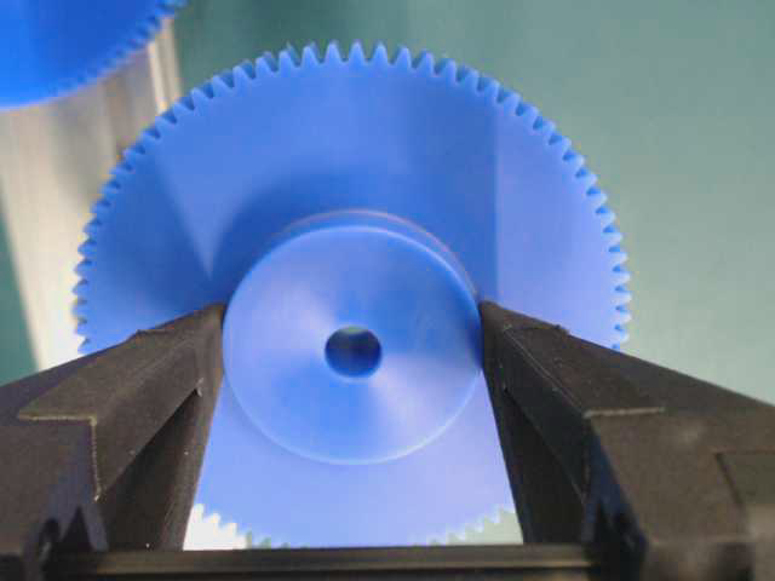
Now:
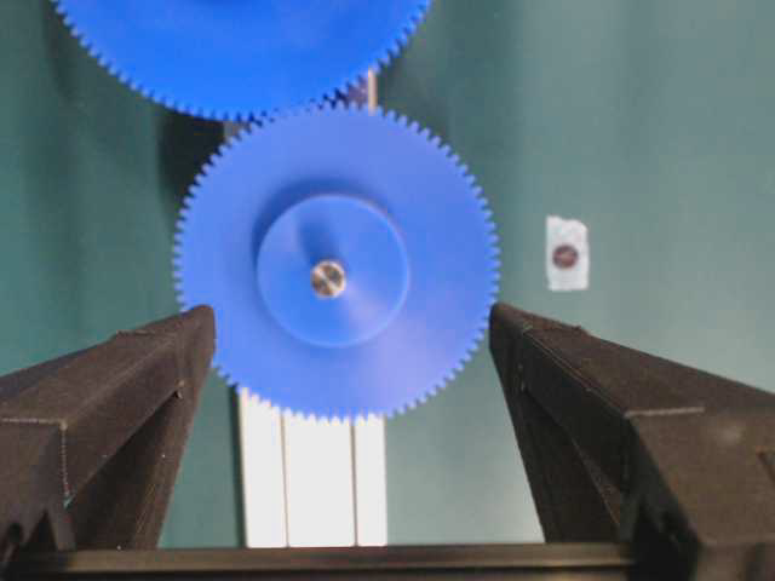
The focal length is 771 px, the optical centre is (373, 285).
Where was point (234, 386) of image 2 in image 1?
hidden
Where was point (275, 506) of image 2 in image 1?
hidden
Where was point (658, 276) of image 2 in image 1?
hidden
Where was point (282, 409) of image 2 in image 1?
hidden
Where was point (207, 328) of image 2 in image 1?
on the gripper
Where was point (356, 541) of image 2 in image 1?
[217, 548]
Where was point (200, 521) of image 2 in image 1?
hidden
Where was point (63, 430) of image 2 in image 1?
on the gripper
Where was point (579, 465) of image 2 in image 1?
on the gripper
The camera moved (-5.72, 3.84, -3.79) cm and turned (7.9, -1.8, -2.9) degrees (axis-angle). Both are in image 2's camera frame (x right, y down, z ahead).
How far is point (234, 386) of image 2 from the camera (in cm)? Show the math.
Match in image 1: hidden, so can't triangulate
Depth ≈ 35.5 cm
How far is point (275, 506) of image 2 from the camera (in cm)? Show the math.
Match in image 1: hidden, so can't triangulate
Depth ≈ 35.8 cm
